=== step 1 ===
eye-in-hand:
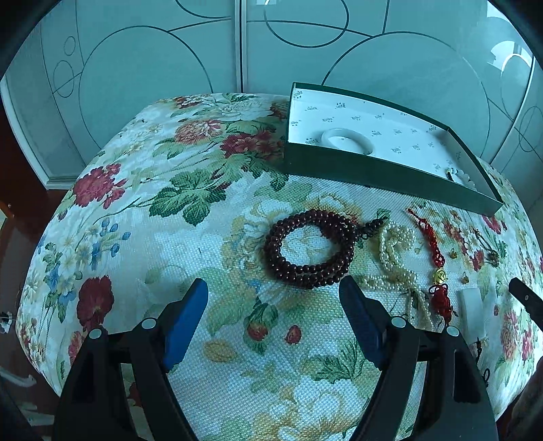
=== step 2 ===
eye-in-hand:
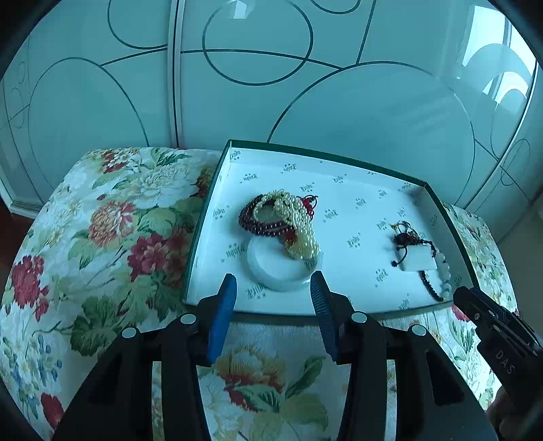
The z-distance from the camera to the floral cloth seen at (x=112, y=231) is 17.6 cm.
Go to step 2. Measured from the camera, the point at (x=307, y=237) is 18.6 cm away.
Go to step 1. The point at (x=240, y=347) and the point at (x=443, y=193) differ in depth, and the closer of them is the point at (x=240, y=347).
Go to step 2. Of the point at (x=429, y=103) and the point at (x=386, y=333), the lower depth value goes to the point at (x=386, y=333).
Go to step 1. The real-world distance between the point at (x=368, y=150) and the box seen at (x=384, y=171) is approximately 6.8 cm.
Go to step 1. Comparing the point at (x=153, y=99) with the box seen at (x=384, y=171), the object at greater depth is the point at (x=153, y=99).
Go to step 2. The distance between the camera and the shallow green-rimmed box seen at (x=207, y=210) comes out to 18.1 cm.
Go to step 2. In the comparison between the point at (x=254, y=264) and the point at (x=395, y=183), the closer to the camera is the point at (x=254, y=264).
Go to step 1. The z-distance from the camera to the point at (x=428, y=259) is 14.9 cm.
